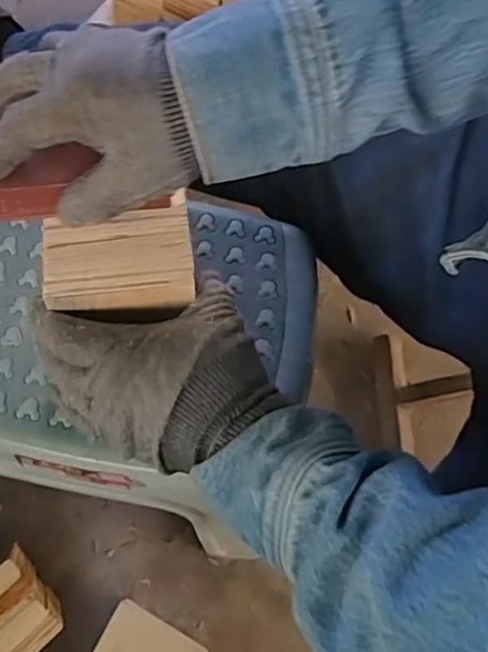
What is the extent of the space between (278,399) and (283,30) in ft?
0.638

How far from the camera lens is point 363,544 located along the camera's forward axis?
11.68 inches

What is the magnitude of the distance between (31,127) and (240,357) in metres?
0.176

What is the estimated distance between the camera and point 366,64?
0.318 meters

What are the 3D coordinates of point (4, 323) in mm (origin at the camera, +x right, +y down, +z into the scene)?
(-182, -4, 463)

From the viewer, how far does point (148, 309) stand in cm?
40.4

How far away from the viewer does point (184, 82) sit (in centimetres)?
31.5

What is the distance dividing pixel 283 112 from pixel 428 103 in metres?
0.080

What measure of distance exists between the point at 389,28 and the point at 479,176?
145mm

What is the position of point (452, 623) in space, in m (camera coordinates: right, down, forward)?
(0.077, 0.112, 0.263)

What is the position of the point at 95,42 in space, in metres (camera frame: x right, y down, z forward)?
(-0.081, -0.155, 0.328)

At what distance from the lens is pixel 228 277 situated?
493mm

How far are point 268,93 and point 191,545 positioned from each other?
0.542 meters

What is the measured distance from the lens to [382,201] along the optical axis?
484 mm

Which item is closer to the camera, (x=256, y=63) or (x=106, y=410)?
(x=256, y=63)

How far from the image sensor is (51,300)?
0.374 metres

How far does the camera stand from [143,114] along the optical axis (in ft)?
1.044

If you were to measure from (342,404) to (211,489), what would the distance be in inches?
17.11

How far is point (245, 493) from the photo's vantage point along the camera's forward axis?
33.6 cm
